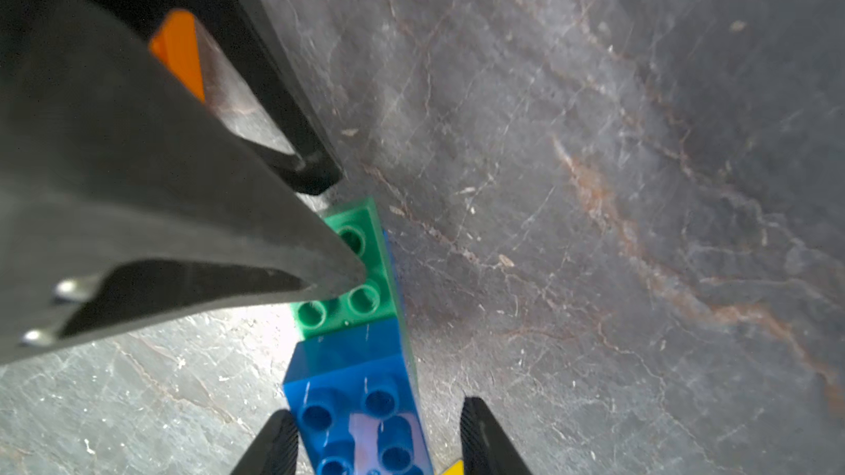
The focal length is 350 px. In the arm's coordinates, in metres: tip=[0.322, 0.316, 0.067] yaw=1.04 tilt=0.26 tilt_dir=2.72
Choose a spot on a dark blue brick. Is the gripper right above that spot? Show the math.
Dark blue brick: at (362, 453)
Going straight down, the gripper lands at: (373, 437)
Offset right in the image: about -0.002 m
Offset up in the image: about -0.002 m
Image right, in the arm's axes = (cos(yaw), sin(yaw)) = (cos(1.04), sin(1.04)) = (0.506, 0.862)
Image up, in the arm's axes = (-sin(yaw), cos(yaw)) = (-0.862, 0.506)
Move = offset right * image right + offset up * image up = -0.002 * (0.506, 0.862) + (-0.002) * (-0.862, 0.506) = (0.001, -0.003) m
Target = tip + move = (0.322, 0.316) + (0.001, -0.003) = (0.323, 0.313) m
Distance to move = sqrt(0.001^2 + (-0.003)^2) = 0.003 m
Lined up (within 0.02 m)? 0.003 < 0.02, so yes
